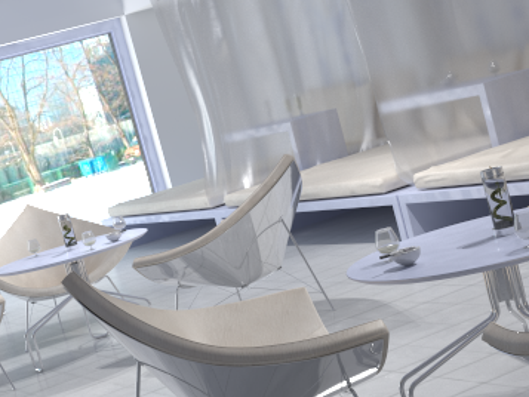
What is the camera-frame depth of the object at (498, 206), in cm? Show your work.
Edges: (490, 167), (506, 233)
Physical size across the view ≈ 18.8 cm
Apparent size = √((506 - 490)² + (233 - 167)²) = 68 px
Focal length ≈ 1310 px
Distance from the camera = focal length · physical size / apparent size = 1310 · 18.8 / 68 = 362.2 cm
